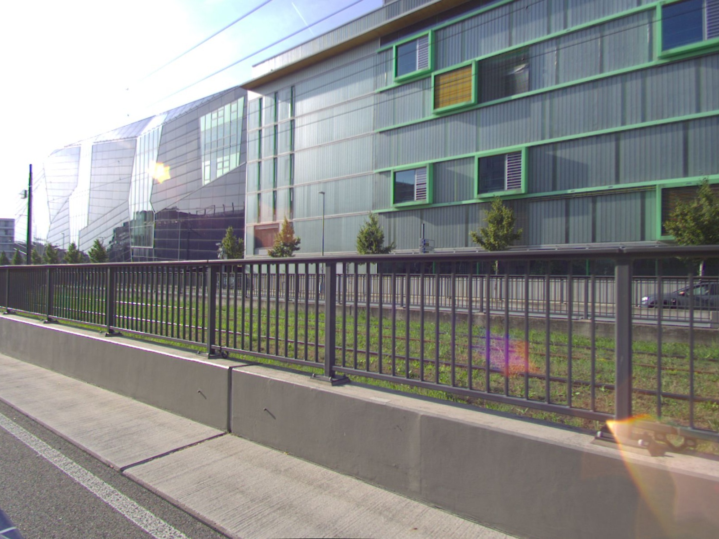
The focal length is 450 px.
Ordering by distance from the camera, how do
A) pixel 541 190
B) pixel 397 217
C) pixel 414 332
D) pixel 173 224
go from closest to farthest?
pixel 414 332
pixel 541 190
pixel 397 217
pixel 173 224

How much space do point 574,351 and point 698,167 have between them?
2603cm

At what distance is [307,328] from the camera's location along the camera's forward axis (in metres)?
11.8

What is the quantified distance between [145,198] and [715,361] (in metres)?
71.0

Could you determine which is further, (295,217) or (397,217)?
(295,217)

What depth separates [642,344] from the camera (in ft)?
30.4

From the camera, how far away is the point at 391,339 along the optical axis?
9.12 meters

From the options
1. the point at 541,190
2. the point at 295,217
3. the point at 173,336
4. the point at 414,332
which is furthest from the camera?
the point at 295,217

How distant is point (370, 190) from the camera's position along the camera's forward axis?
41.6m

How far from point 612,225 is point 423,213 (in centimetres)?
1371

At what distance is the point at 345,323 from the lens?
12.9 m

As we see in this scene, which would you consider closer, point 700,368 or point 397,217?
point 700,368

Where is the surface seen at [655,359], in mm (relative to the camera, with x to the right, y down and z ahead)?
(4864, 1440, 7784)

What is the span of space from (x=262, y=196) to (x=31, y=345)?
44.6 meters

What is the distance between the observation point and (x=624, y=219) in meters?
29.8

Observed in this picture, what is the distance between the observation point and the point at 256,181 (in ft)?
167

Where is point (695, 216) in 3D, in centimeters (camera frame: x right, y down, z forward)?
(1598, -247, 2266)

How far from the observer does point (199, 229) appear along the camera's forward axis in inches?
2275

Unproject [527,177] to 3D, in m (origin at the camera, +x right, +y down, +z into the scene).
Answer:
(12.04, -6.44, 33.25)

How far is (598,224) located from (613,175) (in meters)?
3.15

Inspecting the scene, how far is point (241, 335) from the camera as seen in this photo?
31.1 feet

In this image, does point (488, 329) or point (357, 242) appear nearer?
point (488, 329)

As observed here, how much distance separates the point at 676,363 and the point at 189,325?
10.2 meters
